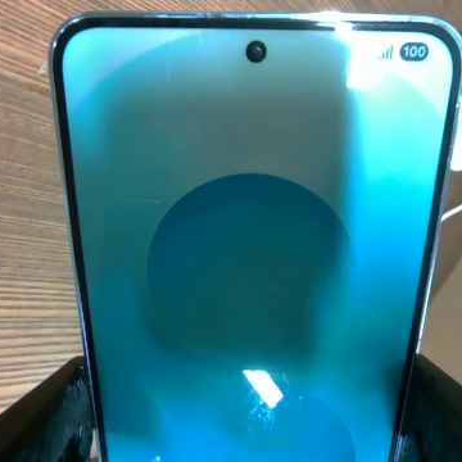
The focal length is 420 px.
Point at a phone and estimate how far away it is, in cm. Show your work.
Location: (254, 126)
Edge pixels: (71, 237), (436, 237)
Apparent span = 436 - 71 = 365 px
Actual span ~ 7.0 cm
Distance from the camera = focal length * actual span / apparent span = 420 * 7.0 / 365 = 8.1 cm
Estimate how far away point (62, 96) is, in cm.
7.3
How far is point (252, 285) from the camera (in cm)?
8.3
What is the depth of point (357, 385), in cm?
8.9
